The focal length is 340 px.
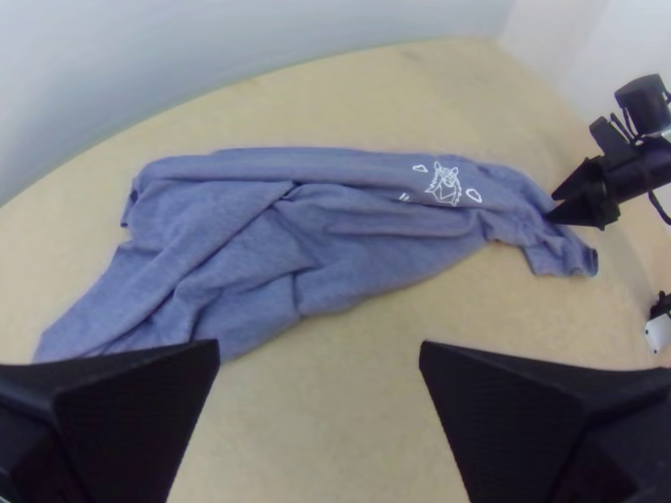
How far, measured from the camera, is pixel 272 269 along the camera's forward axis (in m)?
0.291

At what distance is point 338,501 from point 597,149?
0.744 m

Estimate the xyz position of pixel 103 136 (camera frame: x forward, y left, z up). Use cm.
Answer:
(47.4, 40.2, 20.8)

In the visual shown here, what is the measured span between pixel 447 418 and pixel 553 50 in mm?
1177

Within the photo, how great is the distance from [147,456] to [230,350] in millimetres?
225

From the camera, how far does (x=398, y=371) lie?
0.980 feet

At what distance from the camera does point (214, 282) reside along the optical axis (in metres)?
0.273

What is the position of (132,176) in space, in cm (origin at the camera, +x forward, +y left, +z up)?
(36.1, 24.8, 9.5)

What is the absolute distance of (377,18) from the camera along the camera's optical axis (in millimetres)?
615

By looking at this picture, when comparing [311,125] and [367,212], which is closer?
[367,212]

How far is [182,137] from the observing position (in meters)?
0.397

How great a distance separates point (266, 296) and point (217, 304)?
0.043 m

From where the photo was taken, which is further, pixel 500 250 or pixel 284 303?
pixel 500 250

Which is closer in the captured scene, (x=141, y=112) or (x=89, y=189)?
(x=89, y=189)

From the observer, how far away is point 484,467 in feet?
0.215

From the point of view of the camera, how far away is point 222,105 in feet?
1.414

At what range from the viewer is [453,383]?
0.087 meters

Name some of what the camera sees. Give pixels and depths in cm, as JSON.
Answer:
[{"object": "shirt", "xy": [263, 246], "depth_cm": 29.7}]
